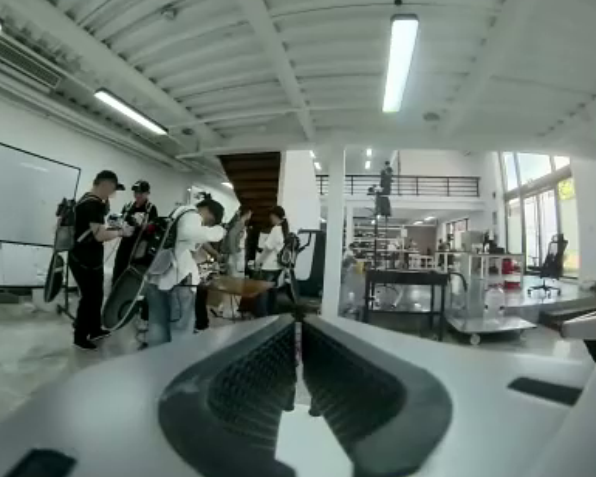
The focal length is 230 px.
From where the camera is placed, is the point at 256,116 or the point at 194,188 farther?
the point at 194,188

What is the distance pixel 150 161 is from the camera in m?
3.966

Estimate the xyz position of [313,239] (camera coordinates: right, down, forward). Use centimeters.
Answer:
(25.6, 1.7, 389.4)

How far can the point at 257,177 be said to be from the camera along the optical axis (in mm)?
4671

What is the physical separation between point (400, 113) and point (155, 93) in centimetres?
328.4

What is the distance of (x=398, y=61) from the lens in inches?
56.71

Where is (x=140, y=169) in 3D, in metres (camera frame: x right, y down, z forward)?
(-2.957, -1.195, 3.756)

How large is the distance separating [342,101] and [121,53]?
2699 millimetres

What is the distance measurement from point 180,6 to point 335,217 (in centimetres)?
306.0

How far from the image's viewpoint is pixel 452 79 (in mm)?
1909

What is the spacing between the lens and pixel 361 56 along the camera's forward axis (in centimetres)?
181.0

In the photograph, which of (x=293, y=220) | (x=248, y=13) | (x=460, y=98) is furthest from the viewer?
(x=293, y=220)

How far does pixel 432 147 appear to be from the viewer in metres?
3.091

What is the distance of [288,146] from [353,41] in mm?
2116

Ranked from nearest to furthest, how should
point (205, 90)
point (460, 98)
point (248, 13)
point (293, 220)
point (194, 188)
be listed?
point (248, 13) < point (460, 98) < point (205, 90) < point (293, 220) < point (194, 188)

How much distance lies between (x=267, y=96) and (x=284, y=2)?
1.403 metres

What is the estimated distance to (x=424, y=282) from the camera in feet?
9.028

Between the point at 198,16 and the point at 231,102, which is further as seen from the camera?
the point at 231,102

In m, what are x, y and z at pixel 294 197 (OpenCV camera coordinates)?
(-0.055, -0.725, 4.111)

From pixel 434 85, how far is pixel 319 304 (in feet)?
10.612

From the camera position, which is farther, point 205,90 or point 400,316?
point 400,316

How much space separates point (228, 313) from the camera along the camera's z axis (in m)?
3.455

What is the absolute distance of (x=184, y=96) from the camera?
2.618 meters
